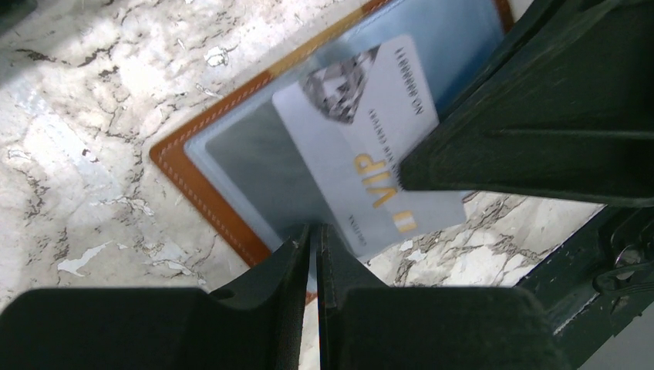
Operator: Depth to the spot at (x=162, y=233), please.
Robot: About 5.6 in
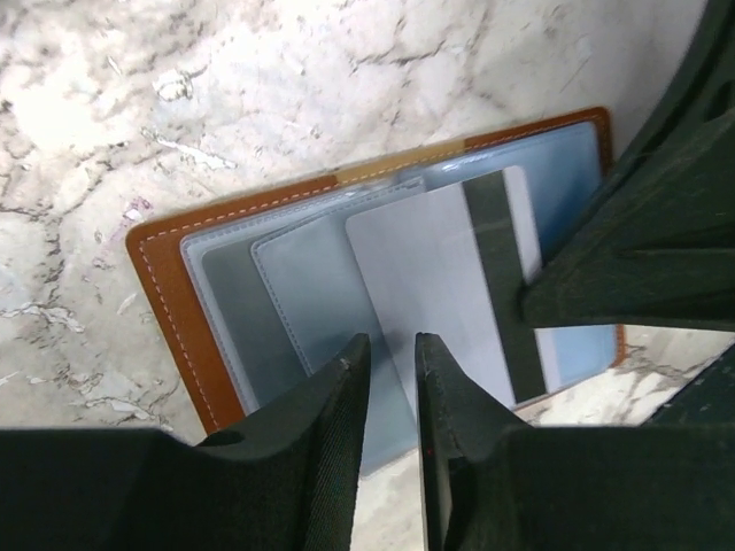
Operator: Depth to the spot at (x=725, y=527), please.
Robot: About 1.1 in
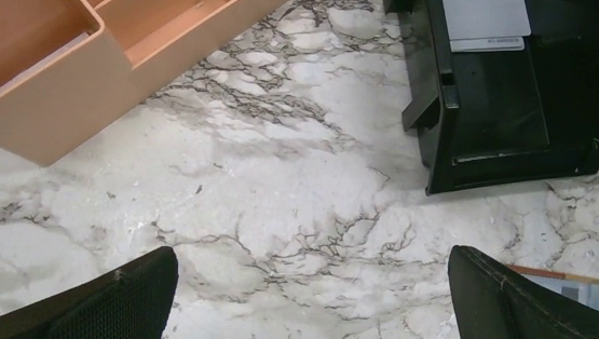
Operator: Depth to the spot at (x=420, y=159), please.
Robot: About 12.8 in
